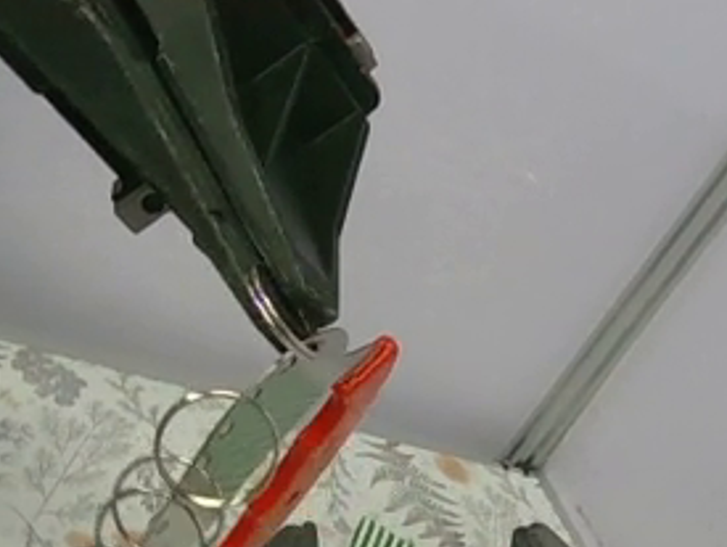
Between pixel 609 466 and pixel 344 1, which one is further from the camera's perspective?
pixel 609 466

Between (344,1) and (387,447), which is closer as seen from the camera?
(344,1)

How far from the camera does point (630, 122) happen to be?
95.8 cm

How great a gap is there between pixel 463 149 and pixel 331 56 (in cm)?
67.5

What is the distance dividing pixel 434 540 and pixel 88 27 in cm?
73.1

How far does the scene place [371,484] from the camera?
91.3 centimetres

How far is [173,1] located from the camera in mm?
222

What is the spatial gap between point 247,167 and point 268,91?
4.2 cm

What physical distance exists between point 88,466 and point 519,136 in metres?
0.47

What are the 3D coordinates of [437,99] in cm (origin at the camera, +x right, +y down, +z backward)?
(6.3, -14.4, -89.7)

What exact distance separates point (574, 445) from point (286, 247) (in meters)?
0.95

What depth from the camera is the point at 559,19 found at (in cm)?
88.6

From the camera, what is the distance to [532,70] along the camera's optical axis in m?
0.90

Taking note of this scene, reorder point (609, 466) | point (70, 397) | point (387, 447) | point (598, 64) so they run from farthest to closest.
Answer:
1. point (609, 466)
2. point (387, 447)
3. point (598, 64)
4. point (70, 397)

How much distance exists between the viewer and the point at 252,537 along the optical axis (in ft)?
0.69

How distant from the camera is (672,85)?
949mm

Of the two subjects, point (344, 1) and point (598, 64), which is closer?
point (344, 1)

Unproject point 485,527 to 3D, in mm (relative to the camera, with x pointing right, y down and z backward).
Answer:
(115, 239, -953)

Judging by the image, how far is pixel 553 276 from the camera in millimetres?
1032

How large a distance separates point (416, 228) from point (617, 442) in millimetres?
315

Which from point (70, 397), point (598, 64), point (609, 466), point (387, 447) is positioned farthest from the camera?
point (609, 466)

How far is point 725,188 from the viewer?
1.00 metres

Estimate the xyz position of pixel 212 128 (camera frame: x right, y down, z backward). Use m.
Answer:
(-0.030, -0.029, -0.217)
